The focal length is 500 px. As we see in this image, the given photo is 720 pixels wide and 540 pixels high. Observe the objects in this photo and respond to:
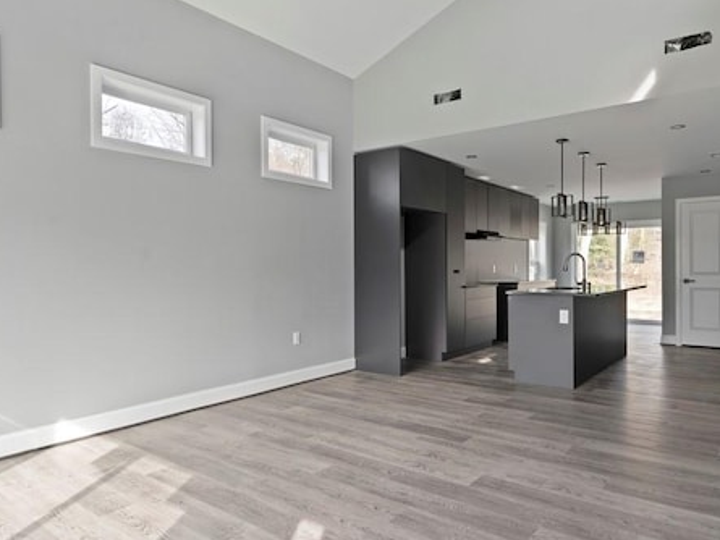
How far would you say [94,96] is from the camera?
378cm

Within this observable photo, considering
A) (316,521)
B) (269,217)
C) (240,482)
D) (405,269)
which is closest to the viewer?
(316,521)

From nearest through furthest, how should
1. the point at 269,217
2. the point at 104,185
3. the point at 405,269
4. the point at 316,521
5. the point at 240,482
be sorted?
the point at 316,521 < the point at 240,482 < the point at 104,185 < the point at 269,217 < the point at 405,269

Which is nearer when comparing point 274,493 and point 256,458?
point 274,493

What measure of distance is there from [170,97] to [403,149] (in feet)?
8.02

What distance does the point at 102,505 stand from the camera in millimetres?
2587

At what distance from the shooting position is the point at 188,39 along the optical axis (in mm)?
4356

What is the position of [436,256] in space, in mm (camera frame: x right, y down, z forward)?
(981, -172, 6352)

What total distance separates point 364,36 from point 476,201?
2952 mm

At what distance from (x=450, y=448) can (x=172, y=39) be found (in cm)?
381

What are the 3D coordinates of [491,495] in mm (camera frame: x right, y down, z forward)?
(661, 1131, 2464)

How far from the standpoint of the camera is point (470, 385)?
16.1 feet

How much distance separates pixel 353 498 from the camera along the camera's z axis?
8.23 ft

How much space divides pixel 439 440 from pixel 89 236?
9.24ft

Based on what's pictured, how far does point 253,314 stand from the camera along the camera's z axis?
189 inches

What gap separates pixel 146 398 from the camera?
4051 millimetres

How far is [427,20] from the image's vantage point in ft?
17.0

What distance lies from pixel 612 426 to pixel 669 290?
15.4ft

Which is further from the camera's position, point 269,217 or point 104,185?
point 269,217

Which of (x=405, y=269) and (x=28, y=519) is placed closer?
(x=28, y=519)

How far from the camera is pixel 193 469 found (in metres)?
3.00

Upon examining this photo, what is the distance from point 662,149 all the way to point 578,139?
119 centimetres

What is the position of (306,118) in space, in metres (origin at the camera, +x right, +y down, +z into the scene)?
(-0.54, -1.58, 5.37)
